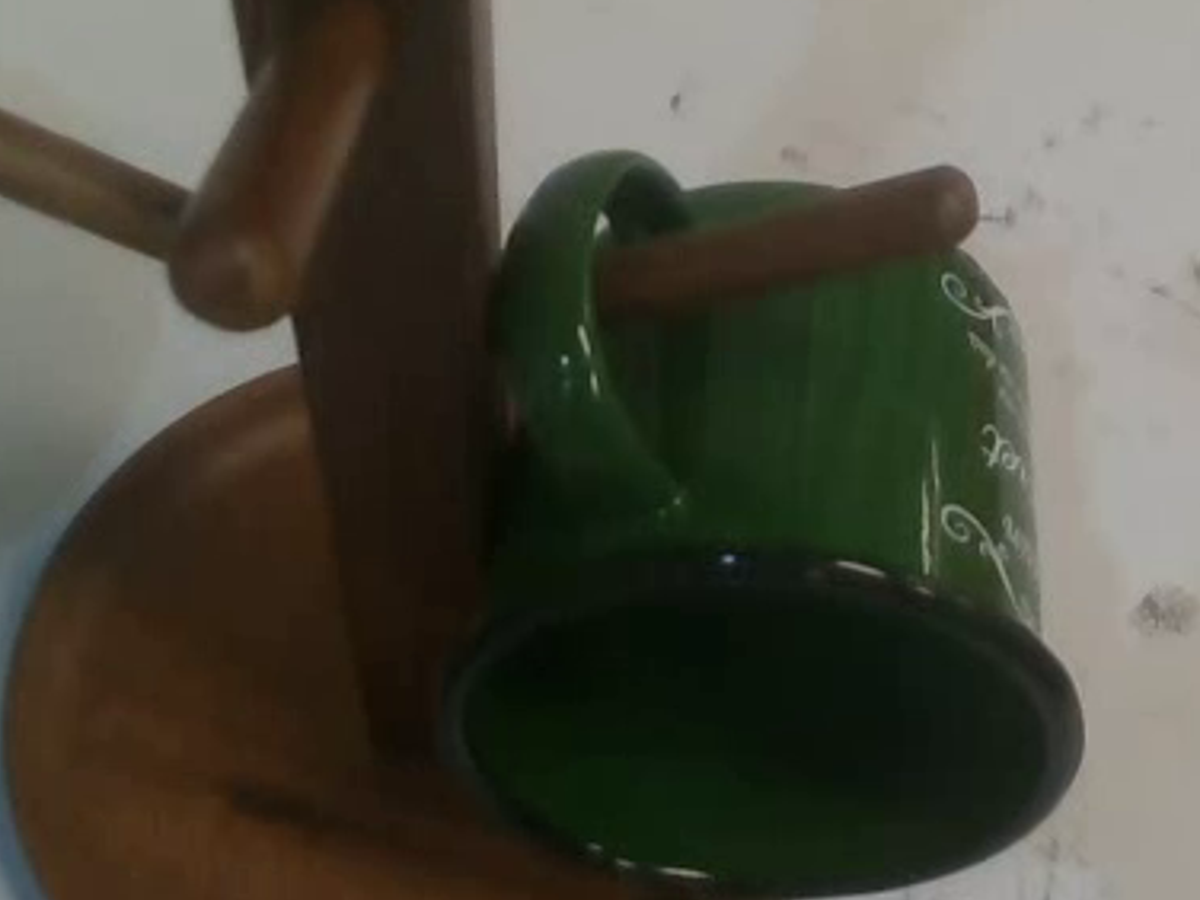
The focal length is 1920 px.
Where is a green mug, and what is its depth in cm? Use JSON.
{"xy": [757, 671], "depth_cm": 31.1}
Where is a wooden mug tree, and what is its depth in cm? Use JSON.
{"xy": [253, 844], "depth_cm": 34.1}
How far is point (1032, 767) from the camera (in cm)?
27.1
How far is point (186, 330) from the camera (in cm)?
39.8
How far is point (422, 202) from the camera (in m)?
0.216
